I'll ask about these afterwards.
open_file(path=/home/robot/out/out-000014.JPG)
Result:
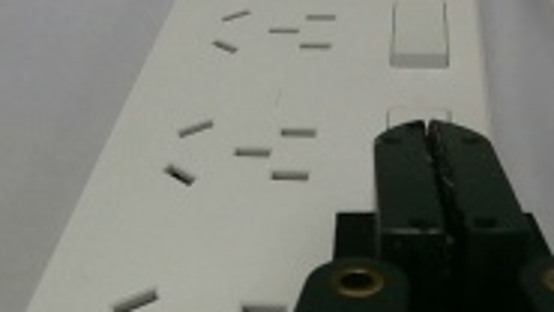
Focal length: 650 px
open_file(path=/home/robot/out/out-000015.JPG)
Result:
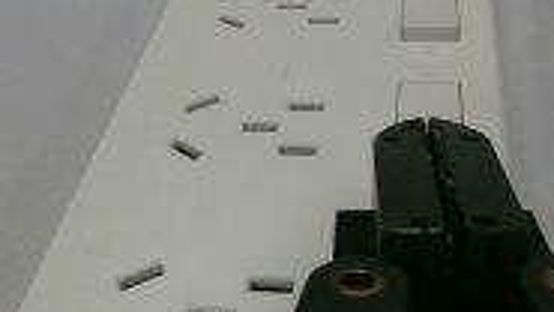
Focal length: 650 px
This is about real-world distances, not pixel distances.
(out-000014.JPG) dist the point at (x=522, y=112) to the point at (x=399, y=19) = 4 cm
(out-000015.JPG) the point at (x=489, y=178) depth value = 8 cm
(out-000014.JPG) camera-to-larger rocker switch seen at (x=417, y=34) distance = 16 cm
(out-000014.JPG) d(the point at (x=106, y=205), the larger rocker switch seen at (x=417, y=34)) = 8 cm
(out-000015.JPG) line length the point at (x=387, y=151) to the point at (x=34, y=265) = 9 cm
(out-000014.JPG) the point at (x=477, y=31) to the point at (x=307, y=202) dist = 7 cm
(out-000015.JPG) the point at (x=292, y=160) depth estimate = 13 cm
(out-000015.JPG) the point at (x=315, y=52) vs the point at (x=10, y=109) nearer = The point at (x=315, y=52)
